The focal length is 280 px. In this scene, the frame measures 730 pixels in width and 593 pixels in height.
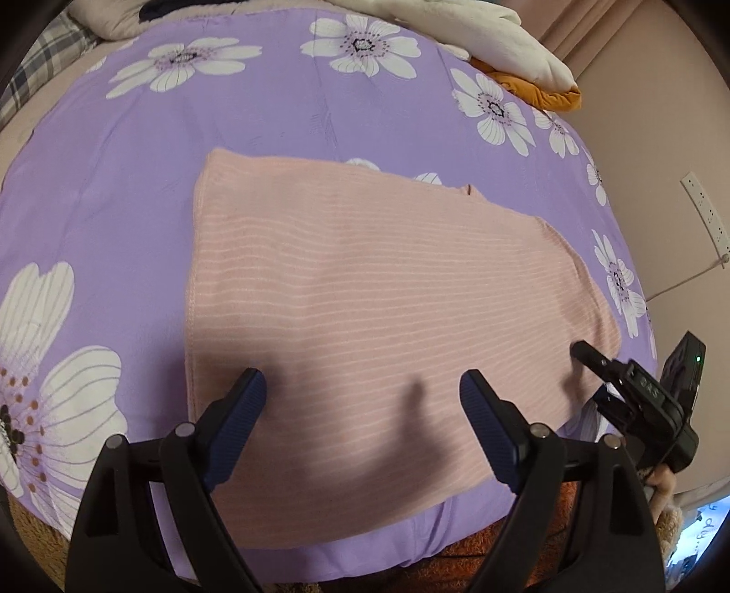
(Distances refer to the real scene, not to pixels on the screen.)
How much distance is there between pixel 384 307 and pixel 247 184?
121 millimetres

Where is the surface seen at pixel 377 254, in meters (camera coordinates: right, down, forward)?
(0.008, -0.029, 0.188)

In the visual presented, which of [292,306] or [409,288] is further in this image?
[409,288]

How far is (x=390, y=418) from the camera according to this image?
141 mm

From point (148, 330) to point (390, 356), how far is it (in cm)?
13.9

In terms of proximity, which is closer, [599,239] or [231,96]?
[231,96]

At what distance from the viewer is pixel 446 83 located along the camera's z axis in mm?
400

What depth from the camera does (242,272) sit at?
133 mm

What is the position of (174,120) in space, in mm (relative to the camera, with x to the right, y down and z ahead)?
(-185, -173, 182)

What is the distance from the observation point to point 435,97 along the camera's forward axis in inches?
14.87

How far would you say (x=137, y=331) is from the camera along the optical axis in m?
0.115

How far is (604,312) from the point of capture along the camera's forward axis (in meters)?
0.228

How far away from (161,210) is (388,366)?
0.598ft

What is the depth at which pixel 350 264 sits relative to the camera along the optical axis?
6.89 inches

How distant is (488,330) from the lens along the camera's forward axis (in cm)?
20.0

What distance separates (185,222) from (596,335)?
0.382 meters

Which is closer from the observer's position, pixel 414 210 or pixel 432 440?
pixel 432 440
